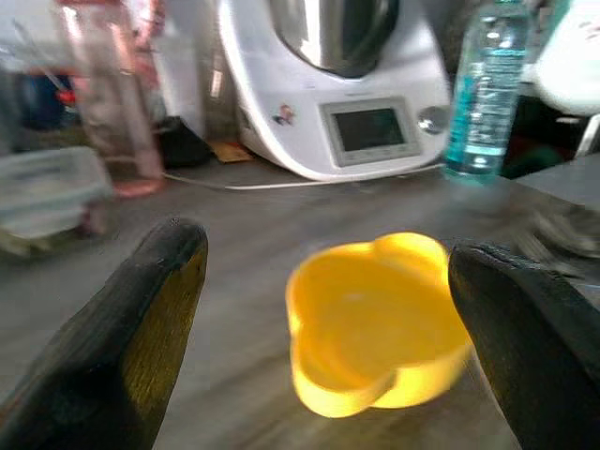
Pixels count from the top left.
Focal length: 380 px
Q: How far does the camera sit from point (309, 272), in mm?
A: 229 mm.
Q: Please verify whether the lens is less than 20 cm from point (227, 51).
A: No.
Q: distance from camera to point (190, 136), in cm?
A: 53.2 cm.
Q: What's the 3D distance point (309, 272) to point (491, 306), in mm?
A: 153 mm.
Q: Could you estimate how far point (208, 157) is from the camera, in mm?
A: 549 mm.
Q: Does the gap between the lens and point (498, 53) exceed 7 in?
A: Yes.
